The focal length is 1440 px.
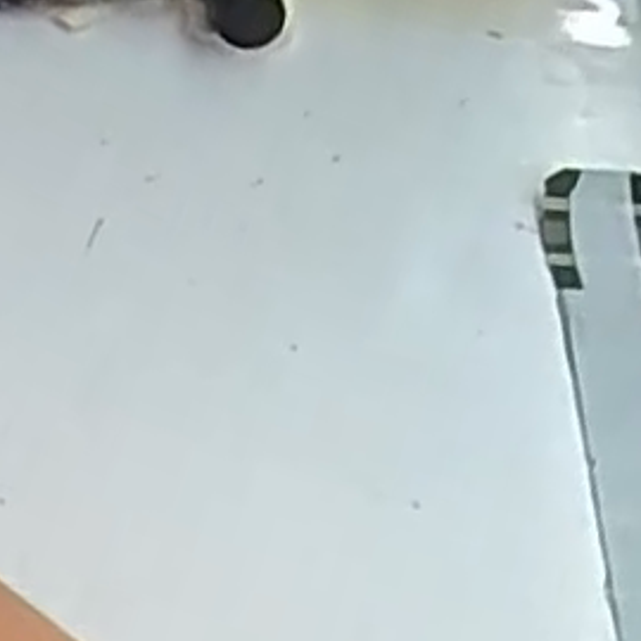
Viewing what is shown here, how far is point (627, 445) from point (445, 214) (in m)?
0.12

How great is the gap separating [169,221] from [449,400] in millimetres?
115

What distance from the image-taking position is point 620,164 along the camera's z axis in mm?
483

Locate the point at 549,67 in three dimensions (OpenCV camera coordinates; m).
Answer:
(0.085, -0.094, 0.540)

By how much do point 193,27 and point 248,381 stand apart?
17.4cm

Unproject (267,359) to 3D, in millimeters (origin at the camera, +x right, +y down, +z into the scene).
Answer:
(-16, 12, 428)

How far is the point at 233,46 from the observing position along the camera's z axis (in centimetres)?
53.8

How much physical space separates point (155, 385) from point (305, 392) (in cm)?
4.7

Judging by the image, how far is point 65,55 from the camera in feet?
1.75

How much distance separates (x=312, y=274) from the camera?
1.504 ft

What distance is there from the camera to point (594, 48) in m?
0.55

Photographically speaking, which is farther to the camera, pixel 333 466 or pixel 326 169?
pixel 326 169

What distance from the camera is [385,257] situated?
0.46 m

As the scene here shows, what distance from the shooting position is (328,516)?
1.314 feet

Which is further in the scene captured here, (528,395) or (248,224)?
(248,224)

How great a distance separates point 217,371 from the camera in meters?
0.43

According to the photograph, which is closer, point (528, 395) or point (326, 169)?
point (528, 395)

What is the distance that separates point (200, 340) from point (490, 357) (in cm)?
8.8

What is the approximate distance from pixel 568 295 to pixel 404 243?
0.06 meters

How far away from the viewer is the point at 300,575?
391 millimetres

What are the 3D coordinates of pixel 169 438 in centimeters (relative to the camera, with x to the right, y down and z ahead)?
(-4.4, 3.5, 42.2)
